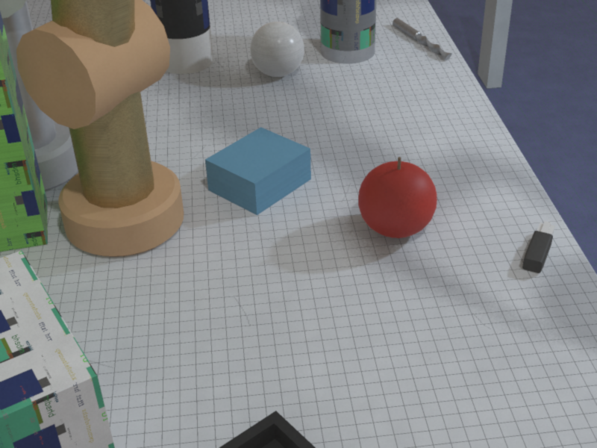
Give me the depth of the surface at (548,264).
642mm
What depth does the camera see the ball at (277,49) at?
863mm
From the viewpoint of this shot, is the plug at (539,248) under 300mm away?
no
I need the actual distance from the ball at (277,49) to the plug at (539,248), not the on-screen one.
359mm
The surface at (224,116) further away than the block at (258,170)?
yes
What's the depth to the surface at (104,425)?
474mm
